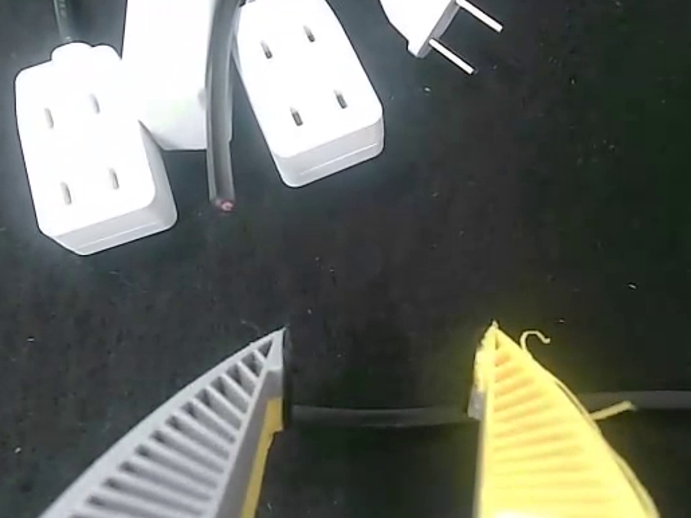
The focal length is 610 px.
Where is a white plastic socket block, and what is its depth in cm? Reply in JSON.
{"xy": [315, 104], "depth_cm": 15.3}
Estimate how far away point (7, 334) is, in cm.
16.3
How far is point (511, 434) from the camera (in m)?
0.096
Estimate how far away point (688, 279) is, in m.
0.161
